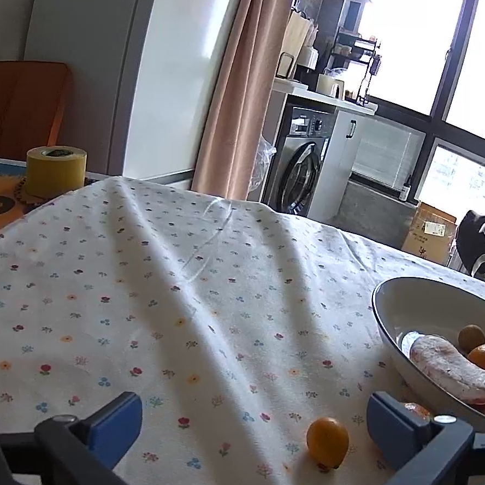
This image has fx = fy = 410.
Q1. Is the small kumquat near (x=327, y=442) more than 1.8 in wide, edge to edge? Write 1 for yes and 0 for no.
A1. 0

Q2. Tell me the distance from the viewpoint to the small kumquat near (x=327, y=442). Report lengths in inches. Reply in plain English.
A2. The small kumquat near (x=327, y=442) sits about 8.1 in away.

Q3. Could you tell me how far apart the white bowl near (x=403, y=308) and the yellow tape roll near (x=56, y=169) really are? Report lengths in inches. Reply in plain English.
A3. It's about 16.4 in.

